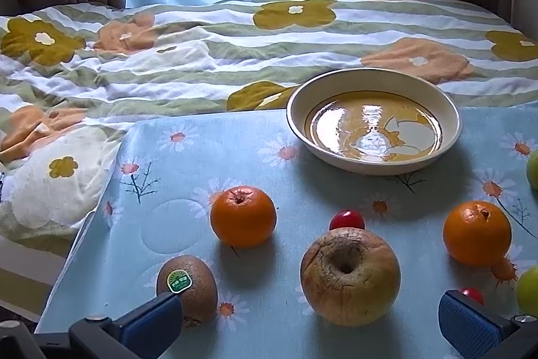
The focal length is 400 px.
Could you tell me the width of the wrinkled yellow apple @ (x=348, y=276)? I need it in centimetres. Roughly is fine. 7 centimetres
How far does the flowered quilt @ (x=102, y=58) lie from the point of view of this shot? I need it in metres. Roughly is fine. 1.06 metres
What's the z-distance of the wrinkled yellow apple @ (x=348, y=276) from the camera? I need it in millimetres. 264 millimetres
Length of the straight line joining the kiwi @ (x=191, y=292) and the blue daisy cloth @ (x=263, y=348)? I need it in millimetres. 68 millimetres
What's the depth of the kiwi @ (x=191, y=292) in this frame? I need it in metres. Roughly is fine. 0.28 metres
